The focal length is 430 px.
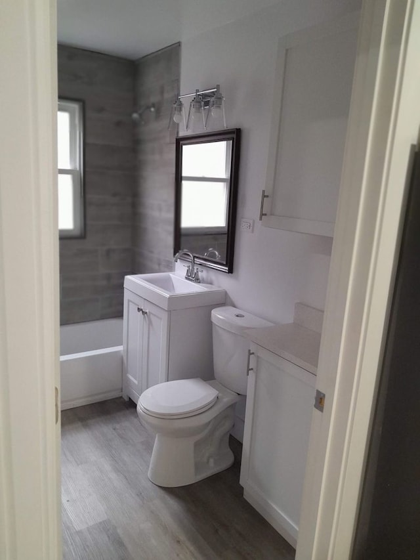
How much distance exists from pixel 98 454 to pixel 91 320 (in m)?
1.57

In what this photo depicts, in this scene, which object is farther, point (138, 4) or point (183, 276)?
point (183, 276)

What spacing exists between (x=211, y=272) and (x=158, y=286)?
1.31 ft

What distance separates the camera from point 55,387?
860mm

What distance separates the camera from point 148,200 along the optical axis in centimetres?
357

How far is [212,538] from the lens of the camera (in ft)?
6.22

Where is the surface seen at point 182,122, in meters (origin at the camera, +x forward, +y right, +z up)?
(2.90, -0.19, 1.07)

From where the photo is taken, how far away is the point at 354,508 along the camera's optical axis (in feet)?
4.36

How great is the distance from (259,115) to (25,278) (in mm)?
1917

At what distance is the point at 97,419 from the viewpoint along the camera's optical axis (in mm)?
2799

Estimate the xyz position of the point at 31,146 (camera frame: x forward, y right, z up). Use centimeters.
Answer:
(71, -30, 22)

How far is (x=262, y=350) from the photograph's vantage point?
1900 mm

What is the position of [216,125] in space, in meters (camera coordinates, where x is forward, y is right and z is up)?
(2.63, 0.04, 0.96)

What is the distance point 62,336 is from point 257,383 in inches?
84.1

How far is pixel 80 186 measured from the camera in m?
3.58

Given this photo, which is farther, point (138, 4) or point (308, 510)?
point (138, 4)

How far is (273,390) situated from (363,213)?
1.02 m

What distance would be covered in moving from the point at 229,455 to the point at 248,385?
65 centimetres

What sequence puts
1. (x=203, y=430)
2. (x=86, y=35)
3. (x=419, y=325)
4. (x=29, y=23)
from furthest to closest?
(x=86, y=35), (x=203, y=430), (x=419, y=325), (x=29, y=23)

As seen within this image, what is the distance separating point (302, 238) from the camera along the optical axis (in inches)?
84.5

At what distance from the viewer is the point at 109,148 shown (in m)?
3.63

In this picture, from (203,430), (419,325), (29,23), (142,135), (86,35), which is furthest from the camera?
(142,135)

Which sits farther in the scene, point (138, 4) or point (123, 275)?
point (123, 275)
